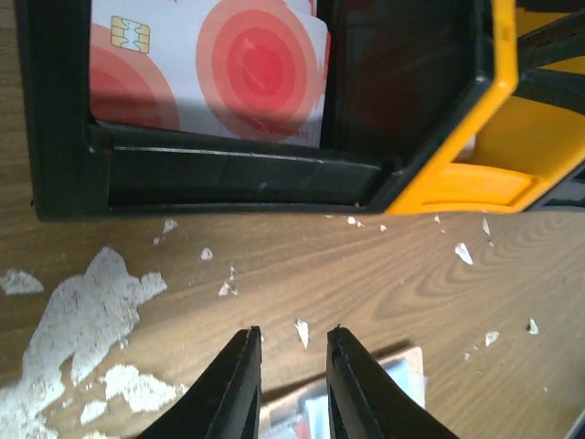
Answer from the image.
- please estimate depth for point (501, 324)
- Approximately 26.5 cm.
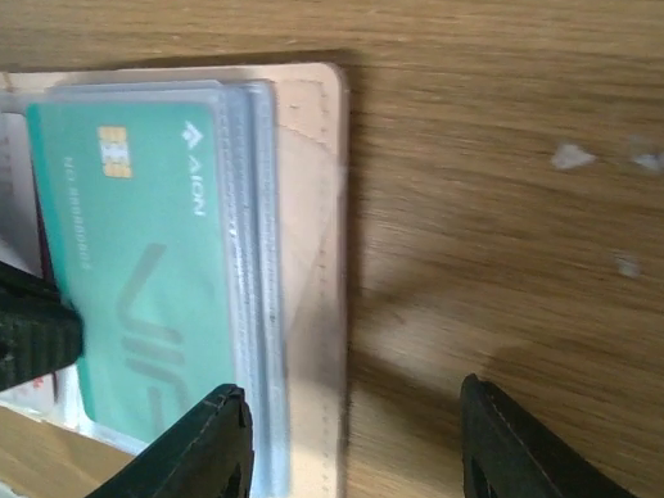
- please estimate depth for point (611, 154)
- Approximately 7.8 cm.
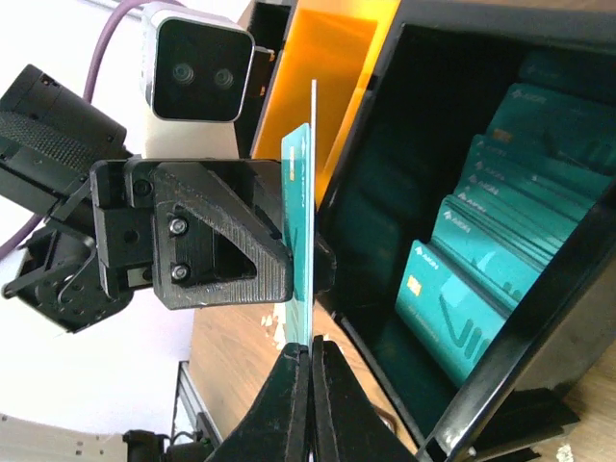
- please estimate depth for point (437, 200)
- Approximately 21.5 cm.
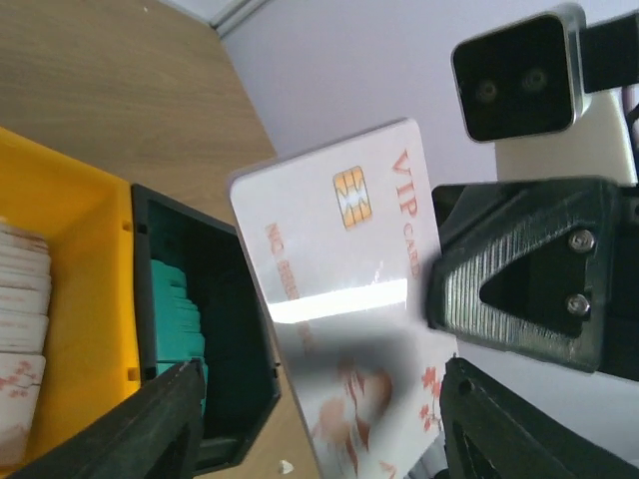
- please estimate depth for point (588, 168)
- Approximately 15.1 cm.
